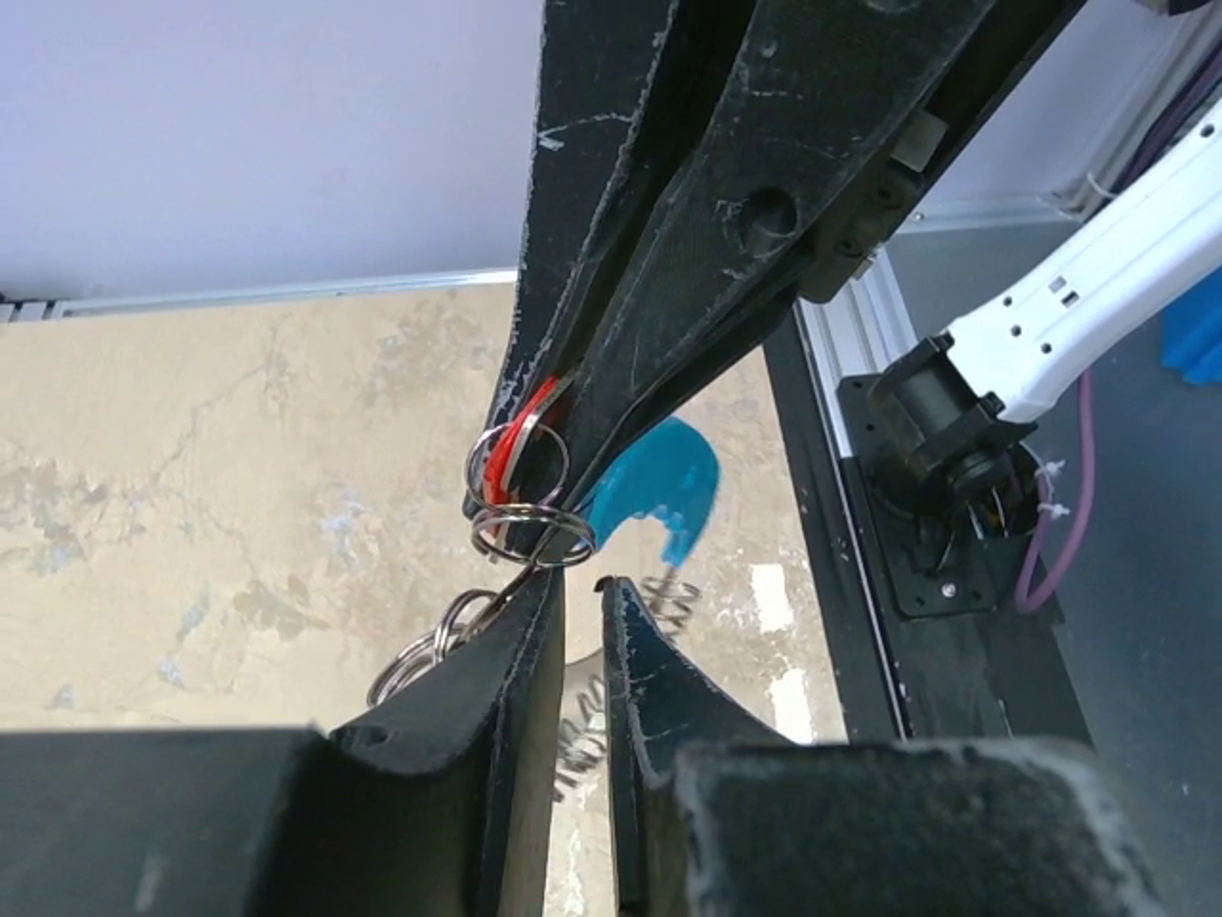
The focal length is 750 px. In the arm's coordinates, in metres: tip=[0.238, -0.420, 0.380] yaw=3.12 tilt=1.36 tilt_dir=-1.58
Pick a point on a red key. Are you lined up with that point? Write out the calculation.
Red key: at (520, 436)
Going straight down, the gripper lands at: (631, 793)
Gap right in the picture ≈ -0.007 m
Gap up in the picture ≈ 0.014 m
Picture right, in the arm's axes = (cos(yaw), sin(yaw)) = (cos(3.12), sin(3.12)) = (-1.000, 0.022)
Picture up, in the arm's axes = (-sin(yaw), cos(yaw)) = (-0.022, -1.000)
Move = gap right × picture right + gap up × picture up = -0.007 × (-1.000, 0.022) + 0.014 × (-0.022, -1.000) = (0.007, -0.014) m
New position = tip + move = (0.238, -0.420) + (0.007, -0.014) = (0.245, -0.434) m
Length of the move = √(0.007² + (-0.014)²) = 0.016 m
Lined up (within 0.02 m)? 0.016 < 0.02, so yes
